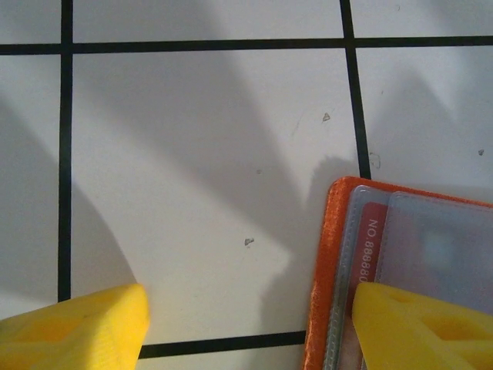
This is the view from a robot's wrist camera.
remaining stroke from the jaw tips to the sleeved card at [368, 239] (mm): 13
left or right from the gripper to the card holder at [322, 277]: right
the sleeved card at [368, 239] sideways correction (mm): right by 39
vertical fingertip jog to the sleeved card at [368, 239] in wrist frame (mm): up by 13
